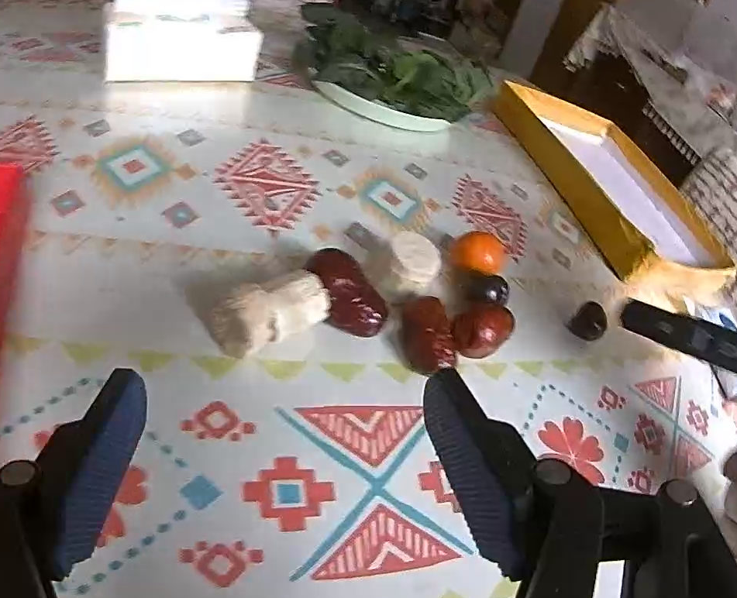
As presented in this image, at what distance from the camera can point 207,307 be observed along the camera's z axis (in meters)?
0.226

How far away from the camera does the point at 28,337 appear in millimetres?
175

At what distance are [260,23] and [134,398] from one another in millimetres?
582

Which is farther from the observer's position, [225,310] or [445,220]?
[445,220]

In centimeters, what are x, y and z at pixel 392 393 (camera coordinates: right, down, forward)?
(1.3, 4.7, 23.2)

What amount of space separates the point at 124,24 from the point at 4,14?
281 mm

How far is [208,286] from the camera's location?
0.768 feet

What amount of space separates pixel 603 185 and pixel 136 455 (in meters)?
0.568

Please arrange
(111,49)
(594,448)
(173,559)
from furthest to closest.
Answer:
1. (111,49)
2. (594,448)
3. (173,559)

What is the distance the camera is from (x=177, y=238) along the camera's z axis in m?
0.247

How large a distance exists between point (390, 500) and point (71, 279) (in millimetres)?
185

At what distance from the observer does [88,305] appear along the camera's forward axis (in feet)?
0.653

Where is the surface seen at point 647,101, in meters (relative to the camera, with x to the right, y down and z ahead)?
(1.009, -0.638, 1.359)

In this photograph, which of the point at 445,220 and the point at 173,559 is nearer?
the point at 173,559

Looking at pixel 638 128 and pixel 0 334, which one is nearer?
pixel 0 334

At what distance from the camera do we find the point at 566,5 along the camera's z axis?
226.6 cm

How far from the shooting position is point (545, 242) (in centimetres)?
38.3

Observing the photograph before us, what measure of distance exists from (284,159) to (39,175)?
6.84 inches

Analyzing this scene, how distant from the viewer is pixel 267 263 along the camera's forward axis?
26.0 cm

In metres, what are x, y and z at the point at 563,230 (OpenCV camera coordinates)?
(0.182, -0.058, 0.412)

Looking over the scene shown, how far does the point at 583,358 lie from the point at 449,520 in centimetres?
16.2

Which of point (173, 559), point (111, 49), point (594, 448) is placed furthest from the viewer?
point (111, 49)

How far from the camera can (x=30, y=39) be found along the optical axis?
345mm
